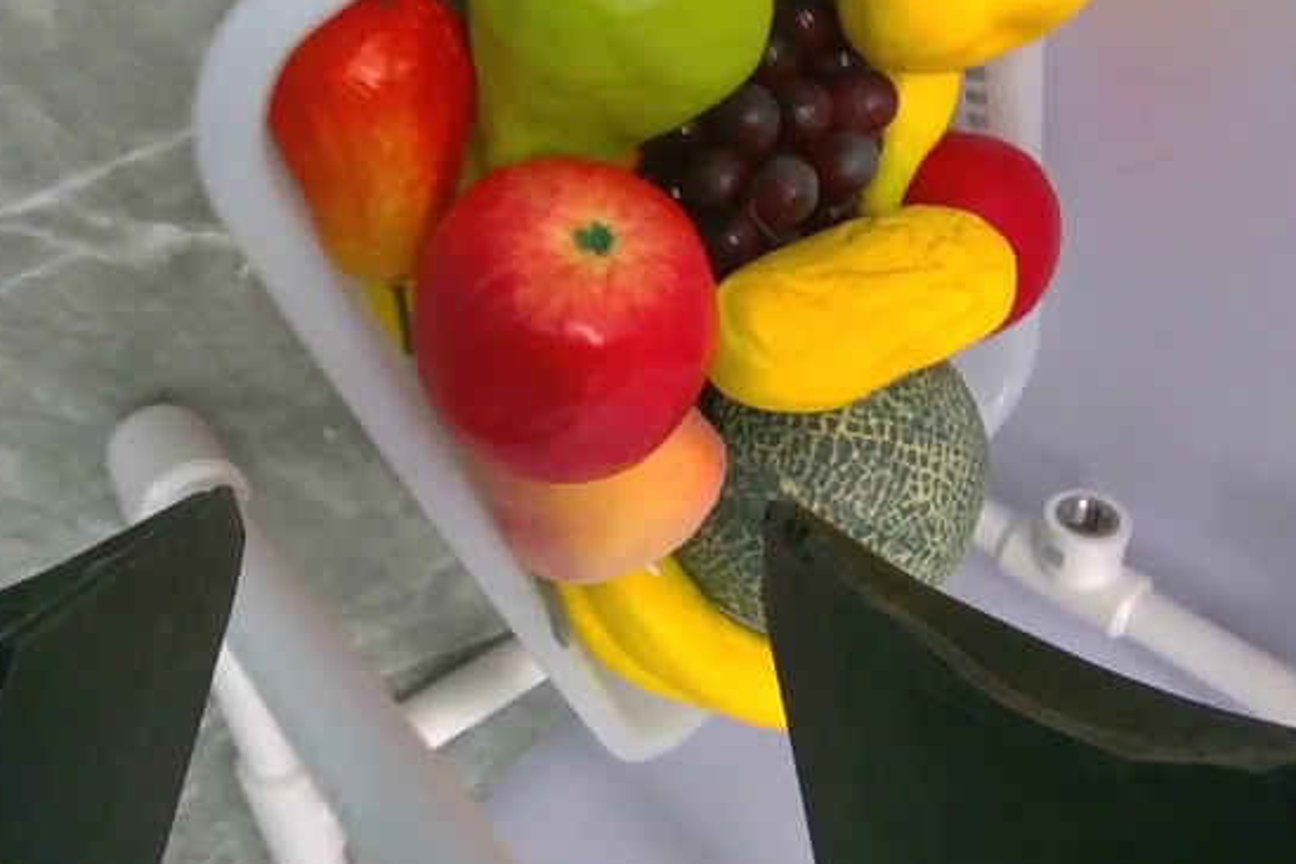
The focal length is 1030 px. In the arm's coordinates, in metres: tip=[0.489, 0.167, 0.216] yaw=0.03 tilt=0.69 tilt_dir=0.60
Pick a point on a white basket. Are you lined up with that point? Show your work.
White basket: at (289, 223)
Spot straight below the gripper: (110, 162)
Gap right in the picture ≈ 0.012 m
Gap up in the picture ≈ 0.012 m, ignoring height (the point only appears below the landing spot because of the viewpoint)
Picture right, in the arm's axes = (cos(yaw), sin(yaw)) = (cos(0.03), sin(0.03)) = (1.000, 0.030)
Picture up, in the arm's axes = (-sin(yaw), cos(yaw)) = (-0.030, 1.000)
Move = gap right · picture right + gap up · picture up = 0.012 · (1.000, 0.030) + 0.012 · (-0.030, 1.000) = (0.012, 0.012) m
Target = tip + move = (0.489, 0.167) + (0.012, 0.012) = (0.501, 0.179) m
Distance to move = √(0.012² + 0.012²) = 0.017 m
Lined up (within 0.02 m)? 0.017 < 0.02, so yes
